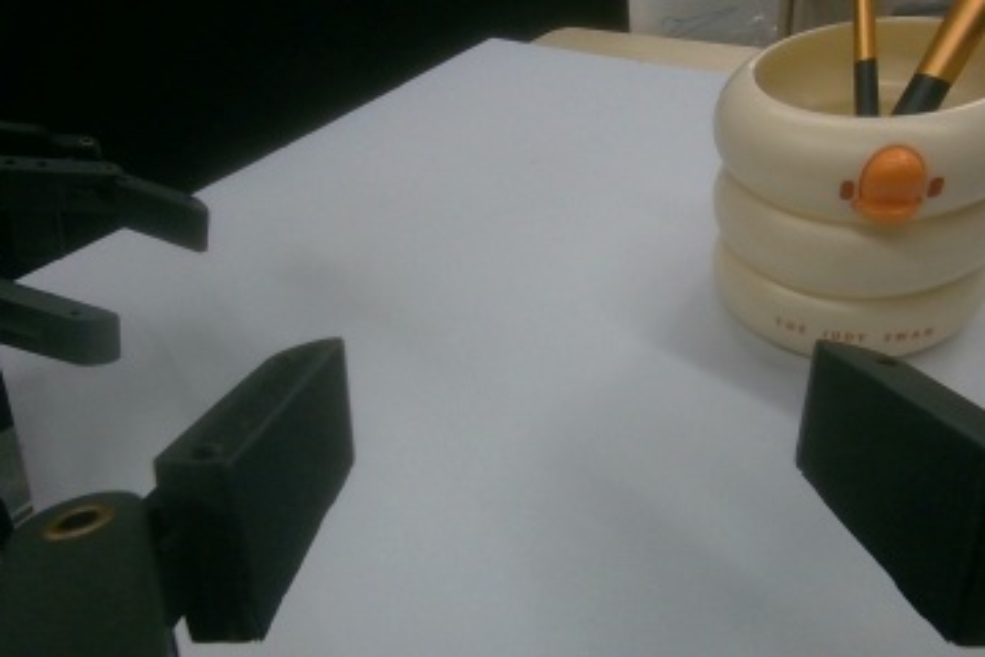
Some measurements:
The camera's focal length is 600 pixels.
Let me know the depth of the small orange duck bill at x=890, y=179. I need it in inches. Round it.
That's 7 in.

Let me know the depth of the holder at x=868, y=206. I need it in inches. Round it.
That's 7 in.

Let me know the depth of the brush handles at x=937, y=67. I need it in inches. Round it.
That's 8 in.

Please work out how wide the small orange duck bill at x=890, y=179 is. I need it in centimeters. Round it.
Looks like 2 cm.

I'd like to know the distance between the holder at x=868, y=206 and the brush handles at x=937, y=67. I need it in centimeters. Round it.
7 cm

